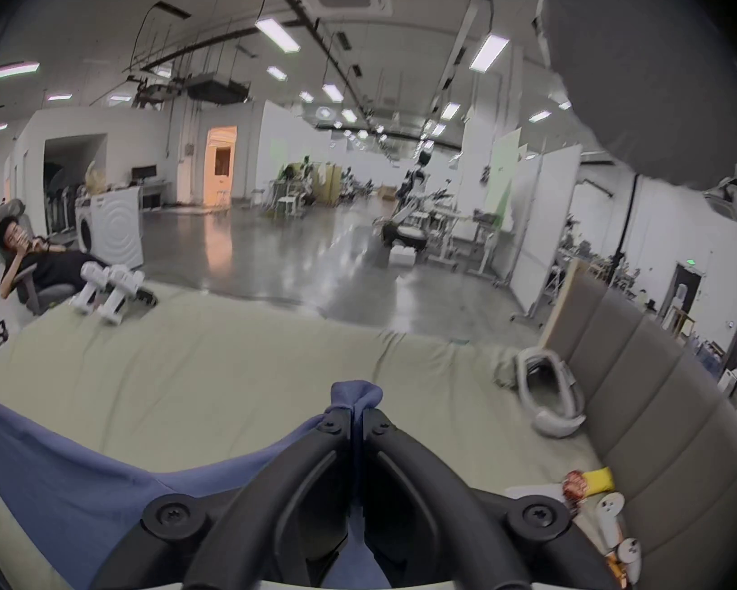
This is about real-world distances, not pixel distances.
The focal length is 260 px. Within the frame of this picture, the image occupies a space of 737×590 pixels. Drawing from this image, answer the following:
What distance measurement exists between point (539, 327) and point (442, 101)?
6313mm

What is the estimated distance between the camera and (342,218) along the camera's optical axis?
5666 mm

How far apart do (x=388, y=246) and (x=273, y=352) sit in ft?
11.385

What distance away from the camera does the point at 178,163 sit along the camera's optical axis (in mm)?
5031

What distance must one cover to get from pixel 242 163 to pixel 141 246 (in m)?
5.003

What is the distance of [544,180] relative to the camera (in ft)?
7.574

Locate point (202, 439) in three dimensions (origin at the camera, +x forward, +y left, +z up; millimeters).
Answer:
(368, 313, -271)

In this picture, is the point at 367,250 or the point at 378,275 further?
the point at 367,250

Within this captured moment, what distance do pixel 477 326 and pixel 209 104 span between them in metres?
8.353

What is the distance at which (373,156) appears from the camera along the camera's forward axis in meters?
6.129

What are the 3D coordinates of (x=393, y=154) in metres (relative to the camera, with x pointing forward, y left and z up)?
(6.197, -0.700, 3.746)

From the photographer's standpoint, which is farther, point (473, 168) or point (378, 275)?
point (473, 168)

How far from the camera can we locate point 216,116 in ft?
17.059

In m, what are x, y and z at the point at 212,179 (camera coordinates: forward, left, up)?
(5.891, 4.311, 3.304)

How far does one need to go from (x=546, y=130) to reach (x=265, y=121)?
728.5cm

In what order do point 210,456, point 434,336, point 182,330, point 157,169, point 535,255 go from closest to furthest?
1. point 210,456
2. point 182,330
3. point 434,336
4. point 535,255
5. point 157,169

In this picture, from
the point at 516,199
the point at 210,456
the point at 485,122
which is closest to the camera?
the point at 210,456

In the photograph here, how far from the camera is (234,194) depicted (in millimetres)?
6061

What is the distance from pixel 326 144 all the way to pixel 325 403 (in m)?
7.167

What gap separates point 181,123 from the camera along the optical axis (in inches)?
181.76

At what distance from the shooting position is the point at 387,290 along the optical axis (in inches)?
97.24

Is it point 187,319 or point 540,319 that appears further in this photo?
point 540,319

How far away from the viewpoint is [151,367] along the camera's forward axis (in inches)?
18.91
